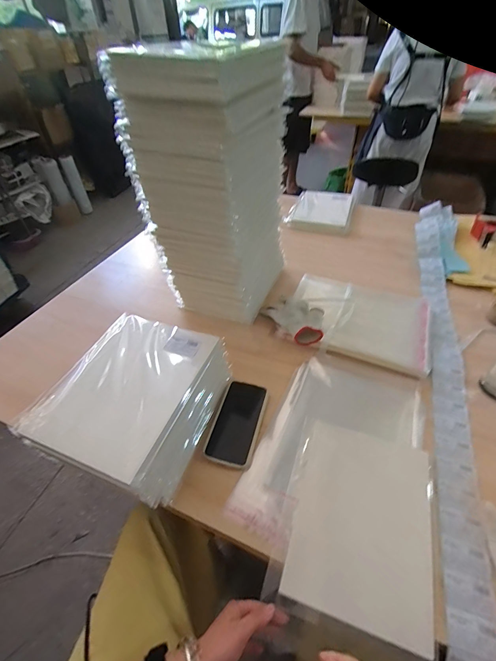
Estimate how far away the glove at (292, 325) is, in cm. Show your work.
Opposite edges: (262, 310), (322, 338)
True size ≈ 15.6 cm
Size in pixels = √((322 - 262)² + (338 - 310)²) = 66 px
Focal length ≈ 320 px
Depth = focal length · true size / size in pixels = 320 · 15.6 / 66 = 75.6 cm
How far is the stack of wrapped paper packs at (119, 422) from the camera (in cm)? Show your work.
Opposite edges: (167, 324), (90, 472)
True size ≈ 28.7 cm
Size in pixels = √((167 - 90)² + (472 - 324)²) = 167 px
Depth = focal length · true size / size in pixels = 320 · 28.7 / 167 = 55.0 cm
